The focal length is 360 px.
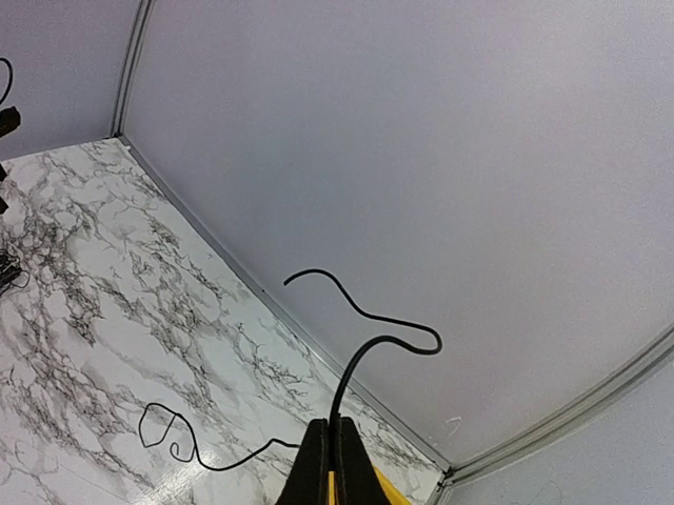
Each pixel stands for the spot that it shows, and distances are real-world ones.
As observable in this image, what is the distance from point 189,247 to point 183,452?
40.9cm

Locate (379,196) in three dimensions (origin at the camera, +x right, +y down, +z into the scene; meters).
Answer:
(0.075, -0.078, 0.524)

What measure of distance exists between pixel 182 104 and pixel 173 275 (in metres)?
0.369

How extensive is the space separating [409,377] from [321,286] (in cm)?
22.1

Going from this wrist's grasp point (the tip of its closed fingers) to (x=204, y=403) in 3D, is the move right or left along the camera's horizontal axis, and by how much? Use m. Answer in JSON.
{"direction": "left", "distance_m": 0.186}

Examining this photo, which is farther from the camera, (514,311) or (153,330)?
(153,330)

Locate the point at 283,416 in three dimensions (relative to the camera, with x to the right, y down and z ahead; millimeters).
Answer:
(-71, 264, 532)

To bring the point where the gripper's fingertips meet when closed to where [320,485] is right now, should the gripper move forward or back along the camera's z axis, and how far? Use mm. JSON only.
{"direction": "back", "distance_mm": 29}

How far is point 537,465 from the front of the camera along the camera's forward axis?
0.427m

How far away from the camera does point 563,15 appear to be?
1.007 feet

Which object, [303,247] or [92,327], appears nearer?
[92,327]

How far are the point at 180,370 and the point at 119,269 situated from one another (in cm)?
22.3

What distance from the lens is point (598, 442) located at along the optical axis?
34.6cm

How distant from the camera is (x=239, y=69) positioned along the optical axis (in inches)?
23.37

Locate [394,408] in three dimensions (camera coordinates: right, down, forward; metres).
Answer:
(0.124, 0.300, 0.633)

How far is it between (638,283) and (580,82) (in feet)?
0.862

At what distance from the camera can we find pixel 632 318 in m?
0.362

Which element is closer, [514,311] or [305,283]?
[514,311]

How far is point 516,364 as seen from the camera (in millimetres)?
478

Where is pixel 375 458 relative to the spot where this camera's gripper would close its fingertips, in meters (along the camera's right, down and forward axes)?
(0.078, 0.300, 0.447)

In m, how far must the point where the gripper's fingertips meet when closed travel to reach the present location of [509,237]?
0.422

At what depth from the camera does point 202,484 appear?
39.6 cm

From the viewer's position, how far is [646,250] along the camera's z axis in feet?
1.096

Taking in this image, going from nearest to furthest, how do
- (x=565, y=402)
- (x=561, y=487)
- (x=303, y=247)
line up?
(x=561, y=487) → (x=565, y=402) → (x=303, y=247)

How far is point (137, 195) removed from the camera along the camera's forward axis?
73.4 centimetres

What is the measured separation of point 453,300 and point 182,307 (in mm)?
445

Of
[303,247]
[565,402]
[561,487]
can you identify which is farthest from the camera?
[303,247]
